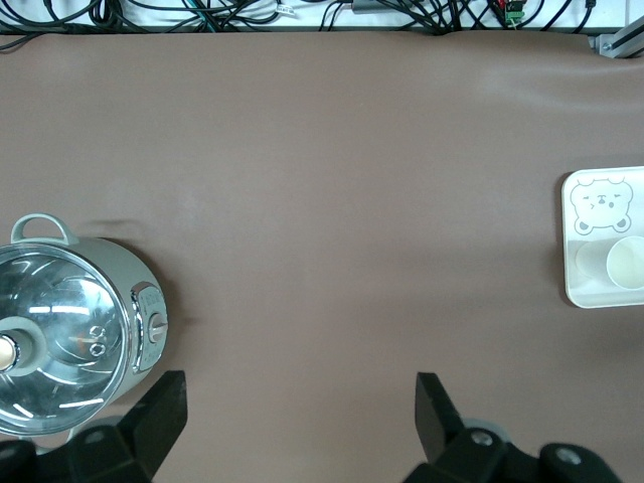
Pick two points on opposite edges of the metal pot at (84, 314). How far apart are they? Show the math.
Real span ≈ 23.9 cm
Edges: (84, 237), (84, 422)
Span in pixels = 422 − 237 = 185 px
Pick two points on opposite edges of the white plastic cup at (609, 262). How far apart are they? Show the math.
Real span ≈ 6.1 cm
Edges: (609, 239), (609, 282)
Span in pixels = 282 − 239 = 43 px
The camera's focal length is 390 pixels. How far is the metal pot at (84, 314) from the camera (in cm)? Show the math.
Depth = focal length × real span ÷ span in pixels = 390 × 23.9 ÷ 185 = 50.4 cm
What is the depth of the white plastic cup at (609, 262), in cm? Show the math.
Depth = focal length × real span ÷ span in pixels = 390 × 6.1 ÷ 43 = 55.3 cm
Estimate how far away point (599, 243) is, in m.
0.60
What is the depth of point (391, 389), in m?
0.63
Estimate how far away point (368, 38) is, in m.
0.61
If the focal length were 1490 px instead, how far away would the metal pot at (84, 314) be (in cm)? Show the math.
Depth = focal length × real span ÷ span in pixels = 1490 × 23.9 ÷ 185 = 192.5 cm
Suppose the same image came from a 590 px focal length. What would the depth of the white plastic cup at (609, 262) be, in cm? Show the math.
Depth = focal length × real span ÷ span in pixels = 590 × 6.1 ÷ 43 = 83.7 cm
